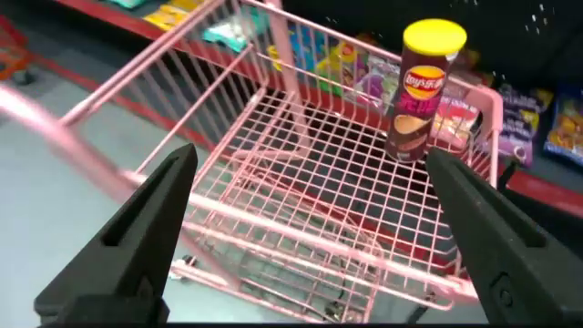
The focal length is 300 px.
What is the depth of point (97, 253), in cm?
7.5
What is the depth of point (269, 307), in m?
0.86
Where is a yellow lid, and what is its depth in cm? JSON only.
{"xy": [434, 38], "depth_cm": 35.6}
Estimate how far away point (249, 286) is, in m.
0.91
